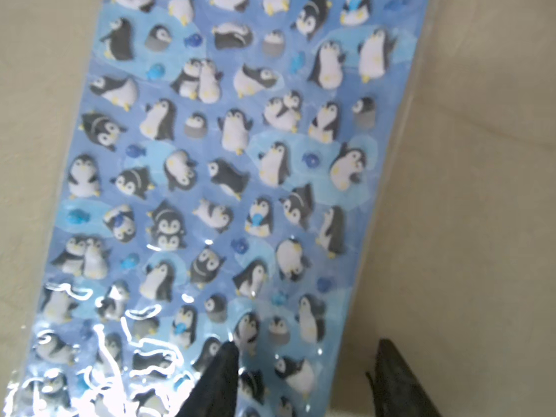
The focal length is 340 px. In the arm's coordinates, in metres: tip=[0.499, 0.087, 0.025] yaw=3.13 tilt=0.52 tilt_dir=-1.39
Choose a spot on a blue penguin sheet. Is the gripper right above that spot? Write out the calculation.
Blue penguin sheet: at (236, 113)
Where the gripper would land: (308, 365)
Error right in the picture ≈ -0.022 m
Error up in the picture ≈ 0.069 m
Picture right, in the arm's axes = (cos(yaw), sin(yaw)) = (cos(3.13), sin(3.13)) = (-1.000, 0.012)
Picture up, in the arm's axes = (-sin(yaw), cos(yaw)) = (-0.012, -1.000)
Move = error right × picture right + error up × picture up = -0.022 × (-1.000, 0.012) + 0.069 × (-0.012, -1.000) = (0.021, -0.069) m
Goal = tip + move = (0.499, 0.087) + (0.021, -0.069) = (0.520, 0.018) m
Distance to move = √(0.021² + (-0.069)²) = 0.072 m
Lined up (within 0.02 m)? 0.072 ≥ 0.02, so no
